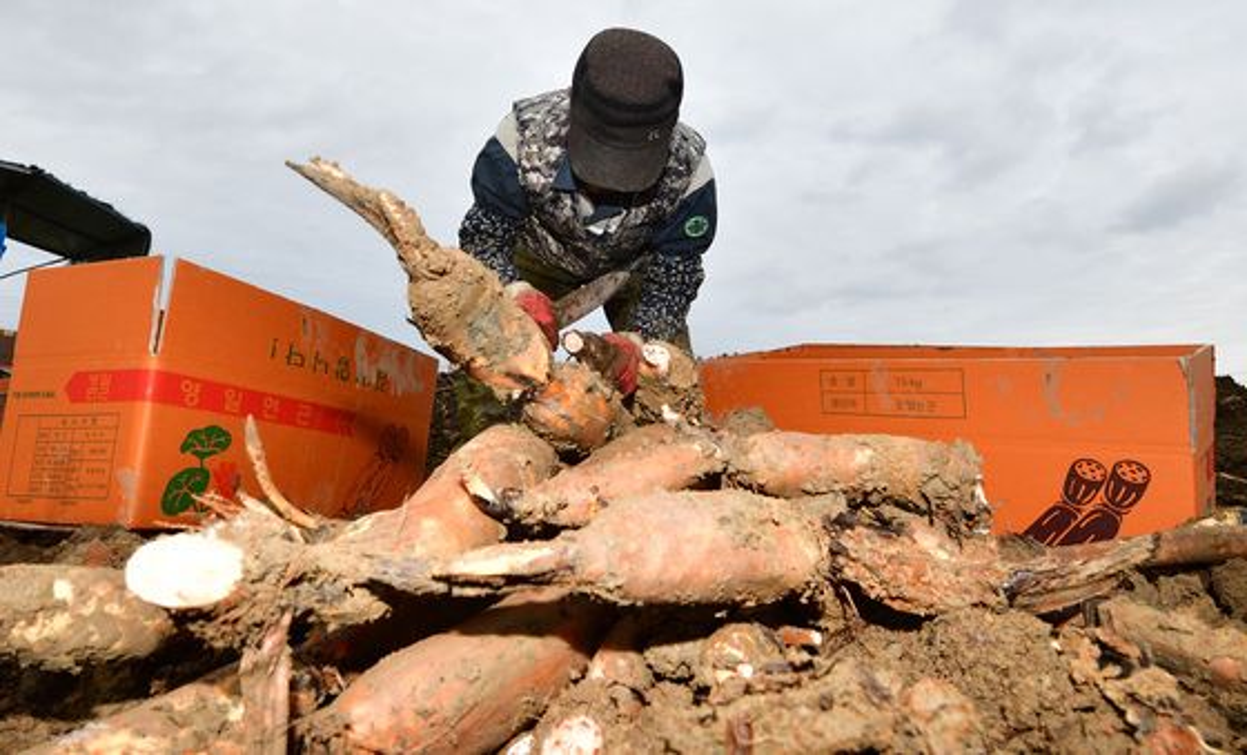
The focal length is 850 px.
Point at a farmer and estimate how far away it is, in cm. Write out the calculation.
Pixel: (602, 194)
Edges: (606, 30), (620, 386)
Span in pixels = sqrt((620 - 606)^2 + (386 - 30)^2) = 356 px
Physical span ≈ 56.6 cm
Distance from the camera = focal length * physical span / span in pixels = 850 * 56.6 / 356 = 135.1 cm
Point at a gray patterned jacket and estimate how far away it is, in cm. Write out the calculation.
Pixel: (588, 230)
Edges: (473, 168), (700, 257)
Span in pixels = sqrt((700 - 473)^2 + (257 - 168)^2) = 244 px
Physical span ≈ 39.7 cm
Distance from the camera = focal length * physical span / span in pixels = 850 * 39.7 / 244 = 138.3 cm
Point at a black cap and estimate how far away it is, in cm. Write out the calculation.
Pixel: (624, 110)
Edges: (613, 190), (633, 30)
Span in pixels = sqrt((633 - 613)^2 + (190 - 30)^2) = 161 px
Physical span ≈ 22.3 cm
Distance from the camera = focal length * physical span / span in pixels = 850 * 22.3 / 161 = 117.7 cm
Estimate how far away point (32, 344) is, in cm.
110.5
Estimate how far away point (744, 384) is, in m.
1.34
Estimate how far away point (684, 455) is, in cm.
89.8
